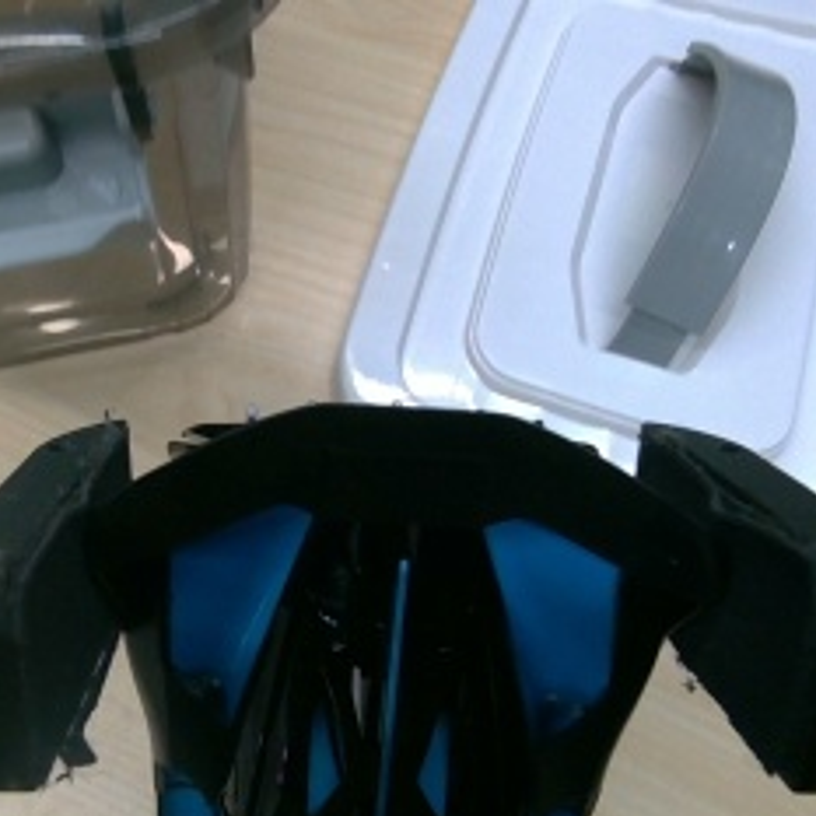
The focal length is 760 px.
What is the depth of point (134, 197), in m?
0.140
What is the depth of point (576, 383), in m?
0.226
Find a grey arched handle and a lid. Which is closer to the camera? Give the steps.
Grey arched handle: at (688, 278), depth ≈ 21.7 cm
Lid: at (572, 138), depth ≈ 26.5 cm
Depths: 21.7 < 26.5
Closer to the camera: grey arched handle
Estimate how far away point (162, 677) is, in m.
0.084
